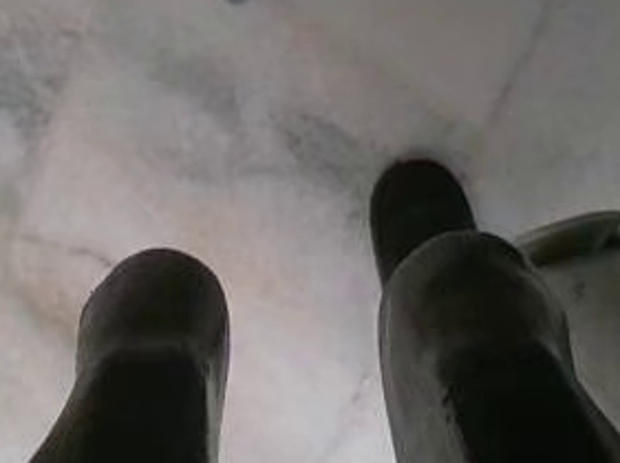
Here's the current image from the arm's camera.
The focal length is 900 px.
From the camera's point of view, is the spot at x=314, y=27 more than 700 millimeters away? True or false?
false
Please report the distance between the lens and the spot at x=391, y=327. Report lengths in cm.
Looks like 9.7 centimeters.
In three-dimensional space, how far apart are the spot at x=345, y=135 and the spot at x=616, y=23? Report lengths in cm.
17.9 centimeters
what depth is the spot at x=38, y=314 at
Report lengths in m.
Around 0.597 meters.
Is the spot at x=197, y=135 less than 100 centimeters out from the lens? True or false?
true
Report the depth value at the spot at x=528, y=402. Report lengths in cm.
The camera is 7.0 centimeters from the spot at x=528, y=402.
